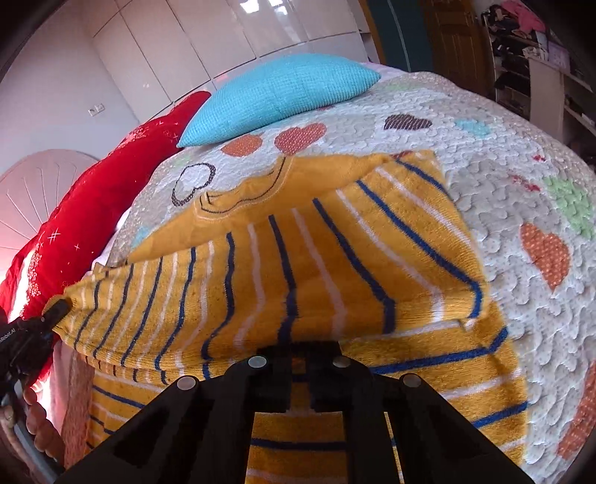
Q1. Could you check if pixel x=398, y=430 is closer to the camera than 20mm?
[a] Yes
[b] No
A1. b

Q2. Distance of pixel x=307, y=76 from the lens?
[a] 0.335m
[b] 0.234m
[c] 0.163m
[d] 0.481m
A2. a

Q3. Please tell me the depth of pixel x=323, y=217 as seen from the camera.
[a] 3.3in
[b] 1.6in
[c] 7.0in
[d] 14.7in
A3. c

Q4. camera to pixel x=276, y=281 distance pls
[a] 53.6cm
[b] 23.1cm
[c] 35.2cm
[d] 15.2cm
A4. d

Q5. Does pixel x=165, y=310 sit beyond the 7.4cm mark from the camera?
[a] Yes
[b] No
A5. a

